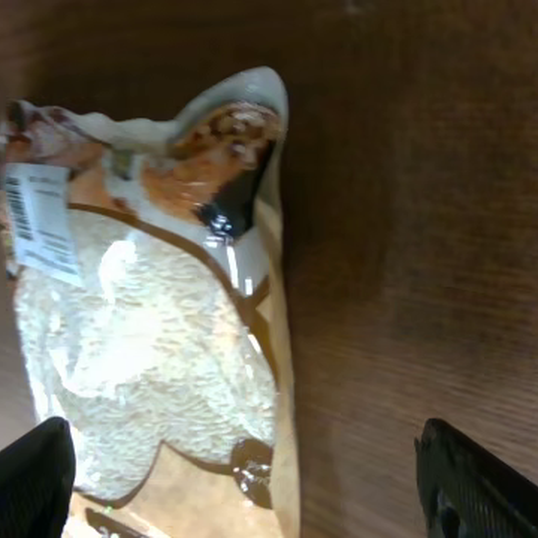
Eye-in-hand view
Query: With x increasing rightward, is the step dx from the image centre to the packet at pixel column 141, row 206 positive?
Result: No
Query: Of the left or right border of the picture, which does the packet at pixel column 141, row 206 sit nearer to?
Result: Left
